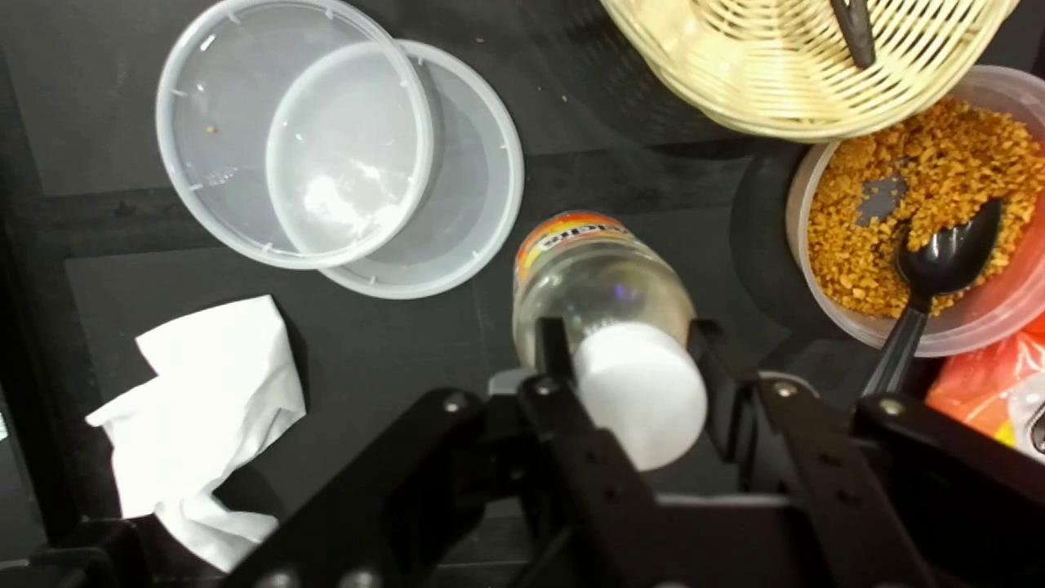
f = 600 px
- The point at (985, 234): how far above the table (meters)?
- 0.022 metres
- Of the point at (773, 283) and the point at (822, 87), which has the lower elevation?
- The point at (773, 283)
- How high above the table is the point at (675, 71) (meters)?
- 0.059 metres
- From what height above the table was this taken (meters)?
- 0.286 metres
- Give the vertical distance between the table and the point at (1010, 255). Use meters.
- 0.019 metres
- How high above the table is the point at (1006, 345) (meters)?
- 0.038 metres
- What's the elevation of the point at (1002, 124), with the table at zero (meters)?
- 0.022 metres
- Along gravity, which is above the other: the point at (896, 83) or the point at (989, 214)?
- The point at (896, 83)
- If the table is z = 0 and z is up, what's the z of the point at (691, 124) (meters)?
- 0.000 metres
